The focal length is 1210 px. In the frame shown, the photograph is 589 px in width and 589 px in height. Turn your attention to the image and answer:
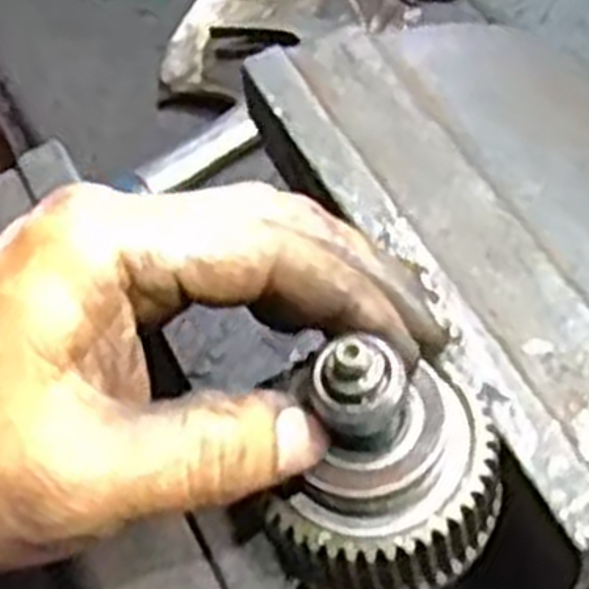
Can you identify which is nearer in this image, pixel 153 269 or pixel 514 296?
pixel 153 269

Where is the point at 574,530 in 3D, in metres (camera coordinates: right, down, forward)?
(0.071, 0.059, 0.306)

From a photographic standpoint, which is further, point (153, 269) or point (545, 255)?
point (545, 255)

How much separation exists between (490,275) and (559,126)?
7.9 centimetres

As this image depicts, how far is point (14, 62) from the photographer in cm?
82.0

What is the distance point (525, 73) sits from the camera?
0.422 meters

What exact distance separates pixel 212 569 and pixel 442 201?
0.130 metres

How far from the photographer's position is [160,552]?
0.319m

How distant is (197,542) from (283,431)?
5.3 cm

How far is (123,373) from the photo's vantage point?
0.281 meters

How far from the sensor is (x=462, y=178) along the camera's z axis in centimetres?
37.5

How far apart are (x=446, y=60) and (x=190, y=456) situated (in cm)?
20.0

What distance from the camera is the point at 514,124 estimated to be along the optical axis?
396 mm

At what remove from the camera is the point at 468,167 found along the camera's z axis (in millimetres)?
378

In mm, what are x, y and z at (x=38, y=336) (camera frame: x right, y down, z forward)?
(-55, 9, 270)

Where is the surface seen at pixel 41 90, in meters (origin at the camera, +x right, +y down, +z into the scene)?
(-0.167, -0.135, 0.806)

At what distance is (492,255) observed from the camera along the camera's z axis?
1.171ft

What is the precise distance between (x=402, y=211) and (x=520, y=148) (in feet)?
0.165

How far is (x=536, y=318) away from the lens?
343 millimetres

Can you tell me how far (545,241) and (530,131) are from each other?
52 mm
